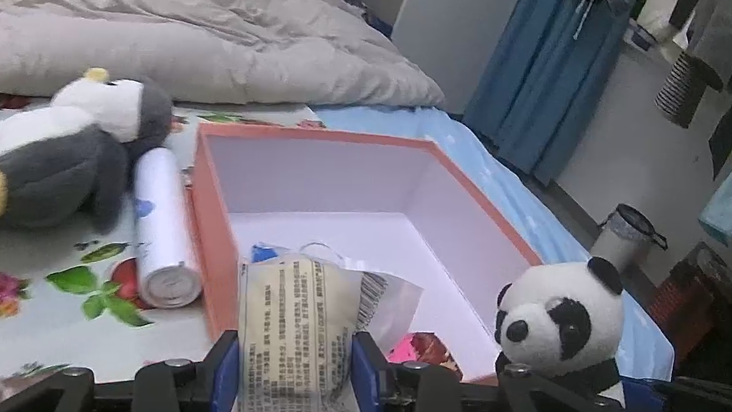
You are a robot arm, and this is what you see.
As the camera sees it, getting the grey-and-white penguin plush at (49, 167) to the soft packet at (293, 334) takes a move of 22.5 cm to the right, 9.4 cm down and 23.2 cm back.
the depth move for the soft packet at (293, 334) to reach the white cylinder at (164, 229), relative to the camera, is farther
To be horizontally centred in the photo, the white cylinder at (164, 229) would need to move right.
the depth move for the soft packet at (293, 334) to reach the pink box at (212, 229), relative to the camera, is farther
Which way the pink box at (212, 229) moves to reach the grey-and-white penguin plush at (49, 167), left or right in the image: left.
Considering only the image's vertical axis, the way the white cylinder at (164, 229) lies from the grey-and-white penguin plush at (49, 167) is down.
